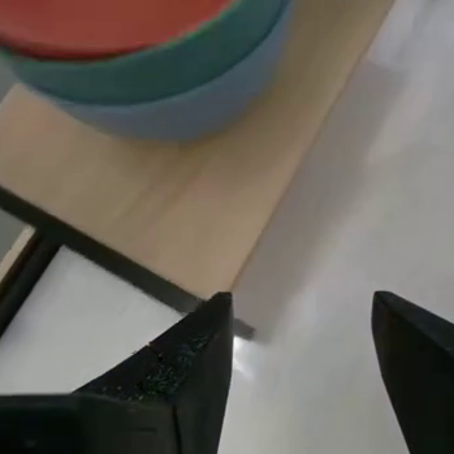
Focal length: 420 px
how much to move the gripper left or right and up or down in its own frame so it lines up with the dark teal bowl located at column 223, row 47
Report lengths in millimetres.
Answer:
It's 28 mm left and 71 mm up in the gripper's frame.
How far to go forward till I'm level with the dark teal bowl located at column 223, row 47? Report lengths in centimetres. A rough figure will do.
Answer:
That'd be 10 cm.
